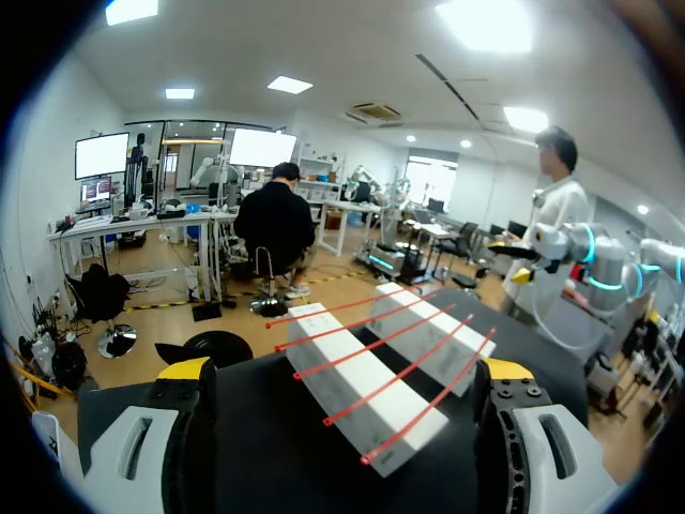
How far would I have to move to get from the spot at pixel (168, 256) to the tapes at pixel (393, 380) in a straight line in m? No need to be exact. 3.1
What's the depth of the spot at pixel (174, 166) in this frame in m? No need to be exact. 3.8
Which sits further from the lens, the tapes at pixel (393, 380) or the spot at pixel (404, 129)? spot at pixel (404, 129)
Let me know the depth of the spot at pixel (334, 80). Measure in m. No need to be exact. 2.5
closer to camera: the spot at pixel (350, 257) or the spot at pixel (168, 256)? spot at pixel (168, 256)
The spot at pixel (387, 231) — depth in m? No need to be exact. 3.0
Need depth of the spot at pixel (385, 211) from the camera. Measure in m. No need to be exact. 3.0
